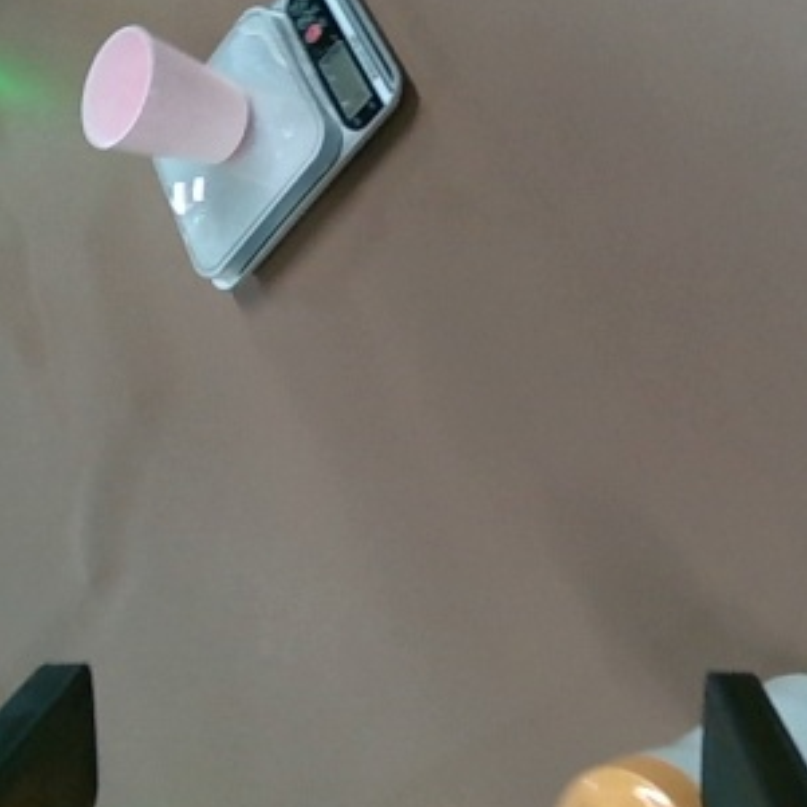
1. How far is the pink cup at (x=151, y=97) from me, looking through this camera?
61.5 centimeters
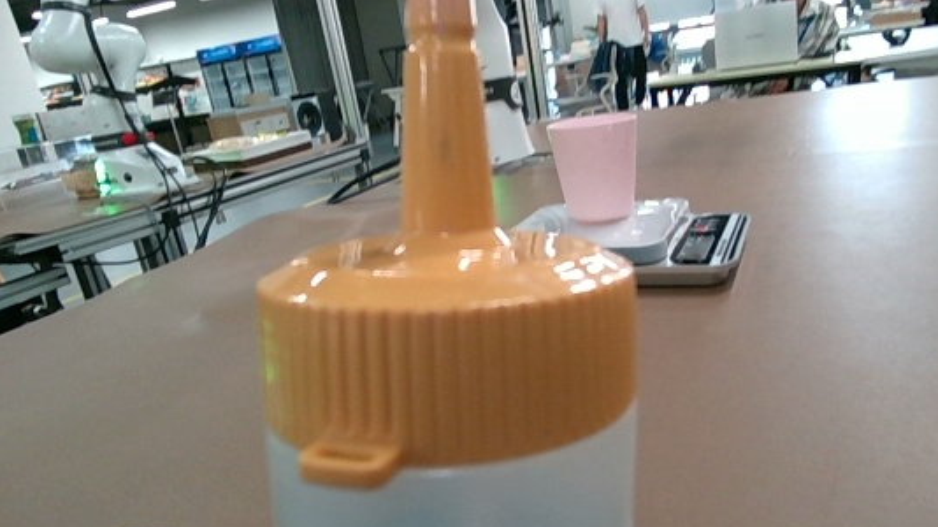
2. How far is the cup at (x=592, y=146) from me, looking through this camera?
54.9 centimeters
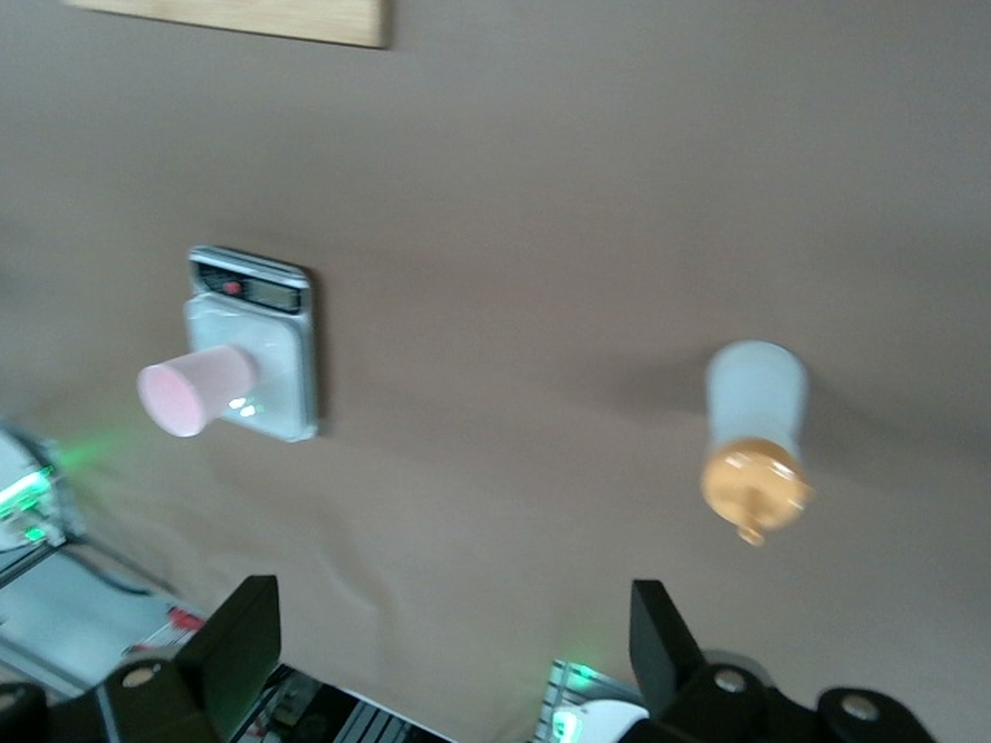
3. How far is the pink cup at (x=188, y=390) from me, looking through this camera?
55.6 centimeters
